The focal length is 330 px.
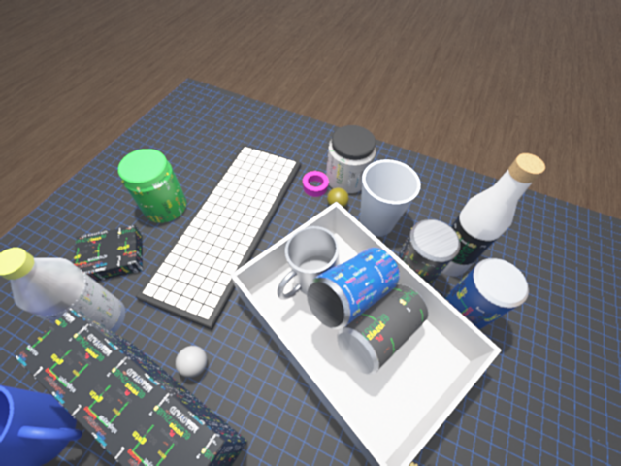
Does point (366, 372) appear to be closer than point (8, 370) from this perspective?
Yes

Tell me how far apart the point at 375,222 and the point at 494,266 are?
0.19 meters

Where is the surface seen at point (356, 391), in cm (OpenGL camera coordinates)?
(6.2, -21.5, -44.0)

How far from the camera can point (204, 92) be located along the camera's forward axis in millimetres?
786

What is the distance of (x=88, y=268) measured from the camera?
497 mm

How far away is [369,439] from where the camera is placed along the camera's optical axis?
0.41 m

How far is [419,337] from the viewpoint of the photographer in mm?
482

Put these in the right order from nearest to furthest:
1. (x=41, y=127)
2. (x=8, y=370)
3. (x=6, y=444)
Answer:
(x=6, y=444) < (x=8, y=370) < (x=41, y=127)

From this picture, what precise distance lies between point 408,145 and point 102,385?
184.6 centimetres

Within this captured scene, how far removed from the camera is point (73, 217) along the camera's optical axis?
0.58 meters

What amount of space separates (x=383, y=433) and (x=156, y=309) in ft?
1.20

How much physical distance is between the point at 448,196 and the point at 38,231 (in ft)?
2.45

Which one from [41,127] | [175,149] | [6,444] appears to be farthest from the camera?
[41,127]

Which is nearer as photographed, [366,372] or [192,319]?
[366,372]

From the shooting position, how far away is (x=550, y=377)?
0.46 metres

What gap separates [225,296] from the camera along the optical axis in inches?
19.51

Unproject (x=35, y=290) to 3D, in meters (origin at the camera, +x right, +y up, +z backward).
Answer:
(-0.296, -0.062, -0.349)

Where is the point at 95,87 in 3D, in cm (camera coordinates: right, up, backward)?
(-135.7, 91.6, -205.3)

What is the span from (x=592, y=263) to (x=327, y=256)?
1.522ft

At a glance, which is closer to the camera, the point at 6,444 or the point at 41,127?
the point at 6,444

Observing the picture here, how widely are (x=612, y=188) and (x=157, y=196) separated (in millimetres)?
2215

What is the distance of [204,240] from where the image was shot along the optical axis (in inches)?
21.56

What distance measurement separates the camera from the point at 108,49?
229.4 cm
